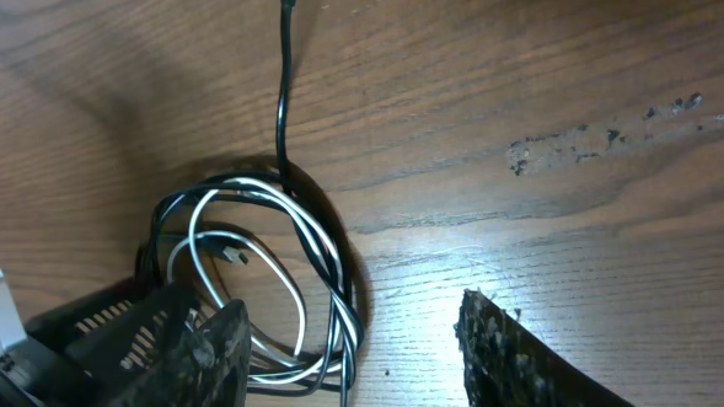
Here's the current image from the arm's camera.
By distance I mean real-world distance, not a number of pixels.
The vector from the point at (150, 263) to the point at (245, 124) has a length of 13cm.
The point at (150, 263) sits 29cm from the camera.
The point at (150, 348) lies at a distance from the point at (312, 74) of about 19cm.
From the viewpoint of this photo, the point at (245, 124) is 24cm away.
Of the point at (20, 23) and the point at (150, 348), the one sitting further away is the point at (20, 23).
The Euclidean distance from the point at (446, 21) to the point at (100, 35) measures 23cm.
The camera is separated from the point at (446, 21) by 18cm.
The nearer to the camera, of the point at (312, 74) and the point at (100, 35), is the point at (312, 74).
